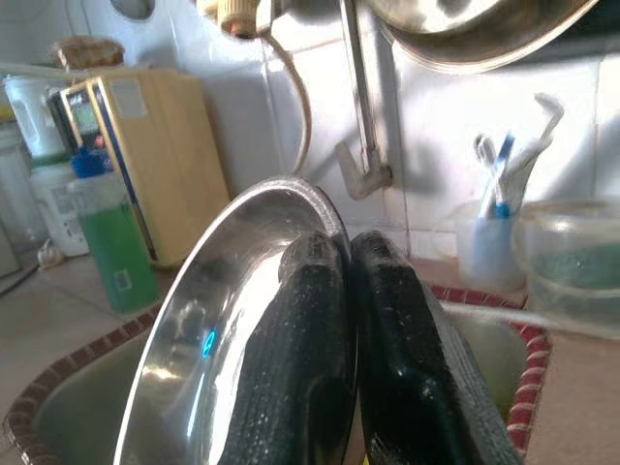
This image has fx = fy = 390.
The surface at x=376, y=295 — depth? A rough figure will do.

7 cm

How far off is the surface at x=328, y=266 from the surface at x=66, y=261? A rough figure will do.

85 cm

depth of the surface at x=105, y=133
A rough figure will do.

52 cm

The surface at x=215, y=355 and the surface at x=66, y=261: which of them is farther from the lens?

The surface at x=66, y=261

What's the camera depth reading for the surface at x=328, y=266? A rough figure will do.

8 cm

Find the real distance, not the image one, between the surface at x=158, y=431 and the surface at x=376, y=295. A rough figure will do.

17 cm

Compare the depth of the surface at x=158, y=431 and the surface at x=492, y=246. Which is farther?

The surface at x=492, y=246

